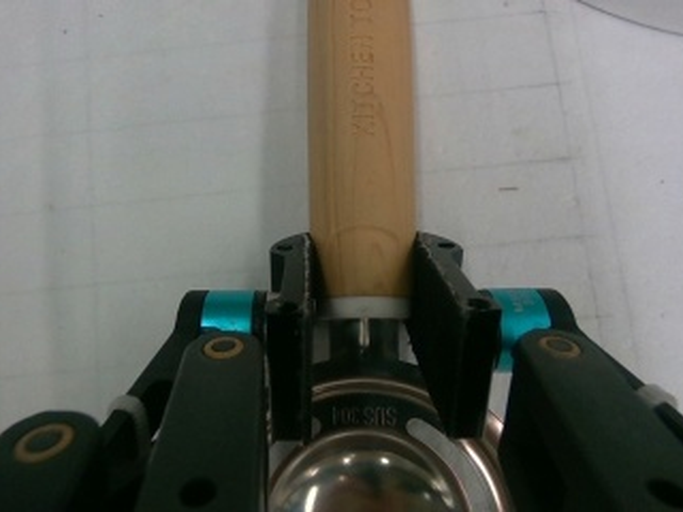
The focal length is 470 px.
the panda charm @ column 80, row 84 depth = can't see any panda charm
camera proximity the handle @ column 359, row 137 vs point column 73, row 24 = the handle @ column 359, row 137
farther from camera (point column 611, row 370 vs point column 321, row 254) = point column 321, row 254
